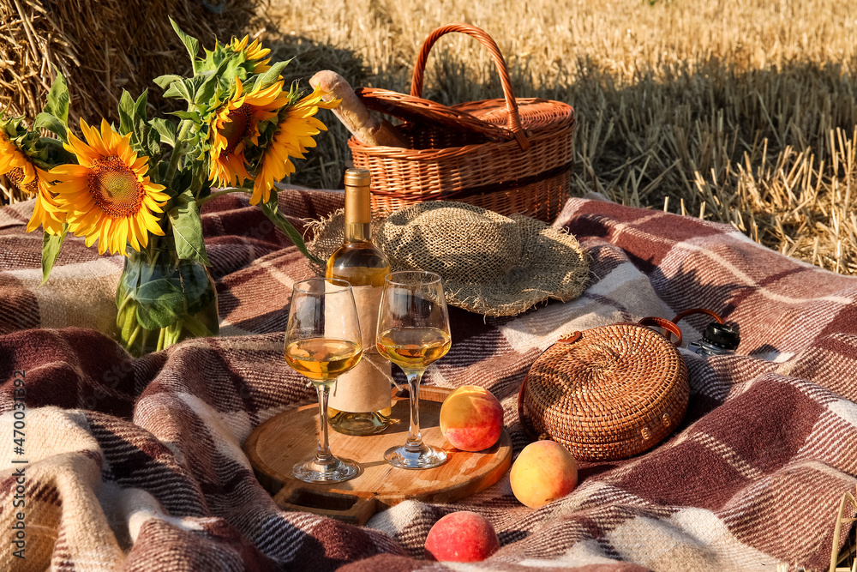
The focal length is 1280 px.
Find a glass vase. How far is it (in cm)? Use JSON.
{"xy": [163, 299], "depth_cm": 155.9}
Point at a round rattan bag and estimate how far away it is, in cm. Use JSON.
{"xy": [607, 389], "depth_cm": 149.4}
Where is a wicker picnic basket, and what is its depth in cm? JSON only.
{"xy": [470, 146], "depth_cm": 197.0}
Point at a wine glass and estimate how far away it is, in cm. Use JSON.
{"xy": [322, 360], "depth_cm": 131.2}
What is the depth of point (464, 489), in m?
1.389
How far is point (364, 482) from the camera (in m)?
1.382
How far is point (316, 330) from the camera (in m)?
1.322
